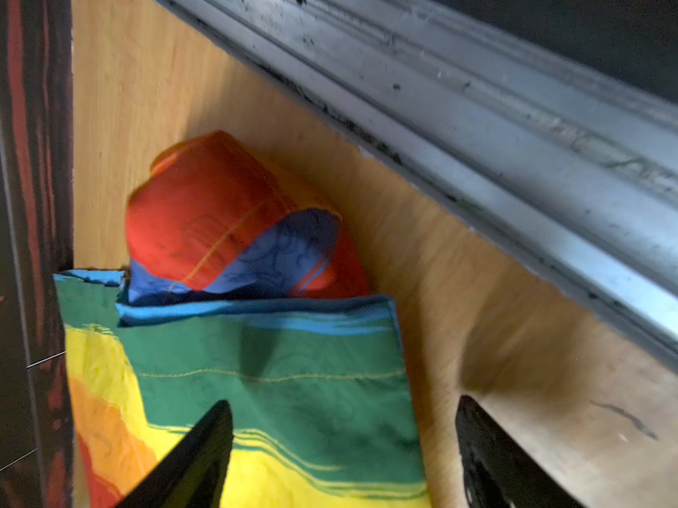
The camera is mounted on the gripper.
the spot at x=185, y=85 camera distance	15.3 cm.
camera distance the spot at x=71, y=94 minus the spot at x=430, y=425	15.4 cm.
the spot at x=459, y=483 → the spot at x=185, y=85 length	21.5 cm.
nearer the camera, the spot at x=179, y=484 or the spot at x=459, y=483	The spot at x=179, y=484.
larger camera distance the spot at x=268, y=101 or the spot at x=483, y=300	The spot at x=268, y=101.
direct distance the spot at x=71, y=94–the spot at x=483, y=300	37.9 cm.
